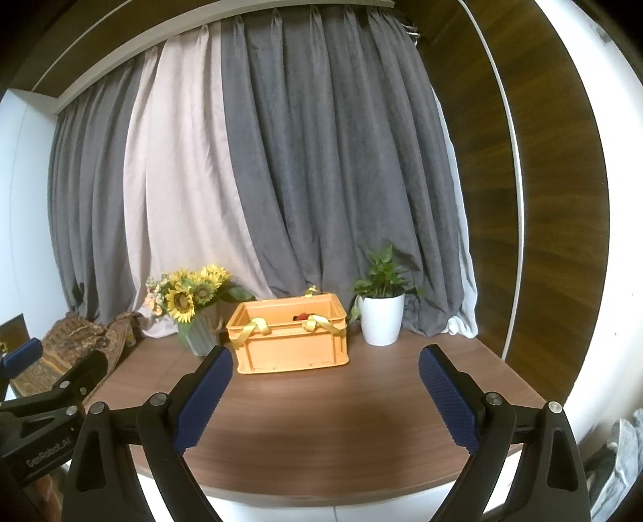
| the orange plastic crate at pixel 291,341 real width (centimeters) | 28.4 |
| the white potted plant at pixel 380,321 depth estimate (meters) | 0.660 |
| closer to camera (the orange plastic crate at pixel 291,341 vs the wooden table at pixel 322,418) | wooden table |
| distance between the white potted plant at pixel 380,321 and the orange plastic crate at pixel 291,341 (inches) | 9.7 |
